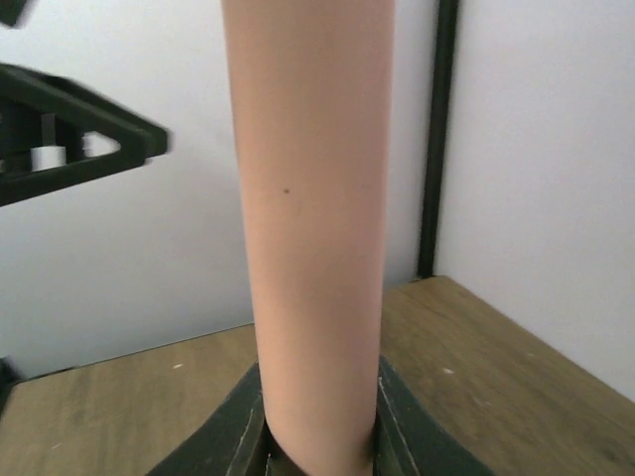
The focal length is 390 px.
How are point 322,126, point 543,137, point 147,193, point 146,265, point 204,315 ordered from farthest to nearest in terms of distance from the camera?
point 204,315, point 146,265, point 147,193, point 543,137, point 322,126

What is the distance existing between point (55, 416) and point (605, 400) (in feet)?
2.174

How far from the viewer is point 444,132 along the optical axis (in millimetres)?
677

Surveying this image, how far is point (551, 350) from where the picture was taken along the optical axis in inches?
21.30

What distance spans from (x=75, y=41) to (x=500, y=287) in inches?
27.19

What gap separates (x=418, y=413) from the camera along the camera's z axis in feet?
0.208

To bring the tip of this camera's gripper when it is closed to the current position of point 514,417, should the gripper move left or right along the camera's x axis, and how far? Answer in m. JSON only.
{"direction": "right", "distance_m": 0.226}

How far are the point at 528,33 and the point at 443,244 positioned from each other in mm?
375

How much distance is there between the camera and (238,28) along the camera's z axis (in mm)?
43

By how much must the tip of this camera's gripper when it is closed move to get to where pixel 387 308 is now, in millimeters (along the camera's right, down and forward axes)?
(119, 85, 555)

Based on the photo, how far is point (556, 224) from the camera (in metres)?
0.514

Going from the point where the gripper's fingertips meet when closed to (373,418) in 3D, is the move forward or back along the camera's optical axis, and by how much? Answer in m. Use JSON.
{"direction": "back", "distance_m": 0.023}

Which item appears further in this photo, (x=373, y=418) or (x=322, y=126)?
(x=373, y=418)

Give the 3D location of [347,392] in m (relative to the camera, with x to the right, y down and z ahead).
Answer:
(0.005, 0.026, 0.064)

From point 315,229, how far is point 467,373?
0.530m

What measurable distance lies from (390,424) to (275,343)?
0.023 m

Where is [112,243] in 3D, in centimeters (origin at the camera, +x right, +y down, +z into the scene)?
(-29.9, 0.8, 56.7)

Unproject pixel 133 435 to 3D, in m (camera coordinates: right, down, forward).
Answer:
(-0.207, 0.225, 0.436)

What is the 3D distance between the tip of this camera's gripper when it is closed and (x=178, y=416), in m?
0.438

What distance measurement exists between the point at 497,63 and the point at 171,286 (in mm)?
600

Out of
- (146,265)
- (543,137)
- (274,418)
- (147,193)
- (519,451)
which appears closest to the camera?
(274,418)

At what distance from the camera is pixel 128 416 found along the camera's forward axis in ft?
1.507

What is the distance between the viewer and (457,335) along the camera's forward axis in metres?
0.578

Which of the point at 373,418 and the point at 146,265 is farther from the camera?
the point at 146,265

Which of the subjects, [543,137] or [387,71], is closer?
[387,71]

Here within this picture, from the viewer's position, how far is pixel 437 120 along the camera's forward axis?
0.669 meters

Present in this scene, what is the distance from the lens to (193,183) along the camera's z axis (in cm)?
57.9
